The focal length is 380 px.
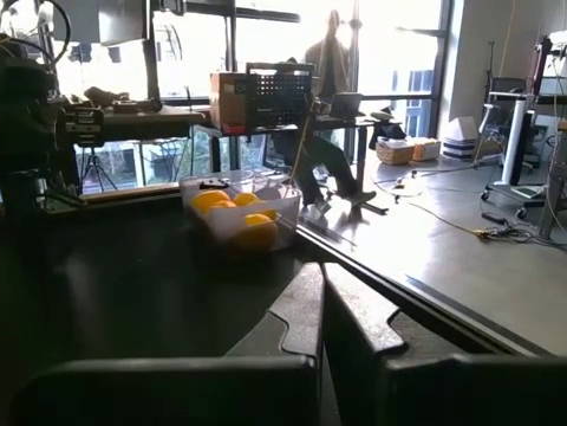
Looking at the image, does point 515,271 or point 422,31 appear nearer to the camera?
point 515,271

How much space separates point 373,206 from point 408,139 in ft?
6.376

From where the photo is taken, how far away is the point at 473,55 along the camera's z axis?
4.717 meters

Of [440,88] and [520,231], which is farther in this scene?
[440,88]

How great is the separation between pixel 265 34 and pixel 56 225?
3384 millimetres

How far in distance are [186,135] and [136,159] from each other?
2.347 metres

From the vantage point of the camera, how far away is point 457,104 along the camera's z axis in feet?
15.980

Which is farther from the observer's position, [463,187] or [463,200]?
[463,187]

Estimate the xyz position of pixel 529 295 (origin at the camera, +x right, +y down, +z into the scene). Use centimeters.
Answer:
(132.7, 44.2, 202.9)

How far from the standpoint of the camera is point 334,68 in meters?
2.747

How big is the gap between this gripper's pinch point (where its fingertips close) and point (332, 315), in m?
0.023

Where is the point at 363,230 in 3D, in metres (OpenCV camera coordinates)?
(0.608, 0.130, 2.920)

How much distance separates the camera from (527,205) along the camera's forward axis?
3214mm

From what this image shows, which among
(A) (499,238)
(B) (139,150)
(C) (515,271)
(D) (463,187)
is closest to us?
(C) (515,271)

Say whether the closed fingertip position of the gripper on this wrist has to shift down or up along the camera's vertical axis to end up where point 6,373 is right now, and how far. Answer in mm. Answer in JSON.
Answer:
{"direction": "down", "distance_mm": 118}

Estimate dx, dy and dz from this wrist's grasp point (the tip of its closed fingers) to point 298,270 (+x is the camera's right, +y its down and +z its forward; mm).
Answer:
(7, 57, 401)

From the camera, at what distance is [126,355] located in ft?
1.152

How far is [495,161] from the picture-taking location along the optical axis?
5.041 meters

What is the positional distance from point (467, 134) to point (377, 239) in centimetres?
301.0

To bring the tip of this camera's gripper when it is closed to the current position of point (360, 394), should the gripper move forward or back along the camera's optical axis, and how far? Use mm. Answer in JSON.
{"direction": "back", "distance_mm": 40}

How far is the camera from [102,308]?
1.387ft

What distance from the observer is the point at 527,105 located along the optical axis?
3.483m

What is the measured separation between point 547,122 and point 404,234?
2311mm

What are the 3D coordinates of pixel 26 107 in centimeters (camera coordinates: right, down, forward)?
(-33.6, -13.8, 50.7)

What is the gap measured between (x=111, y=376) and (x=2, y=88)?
1.942ft

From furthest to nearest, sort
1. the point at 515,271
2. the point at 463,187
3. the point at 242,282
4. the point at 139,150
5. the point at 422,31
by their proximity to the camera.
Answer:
1. the point at 422,31
2. the point at 463,187
3. the point at 139,150
4. the point at 515,271
5. the point at 242,282

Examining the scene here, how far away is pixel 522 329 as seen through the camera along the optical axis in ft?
5.696
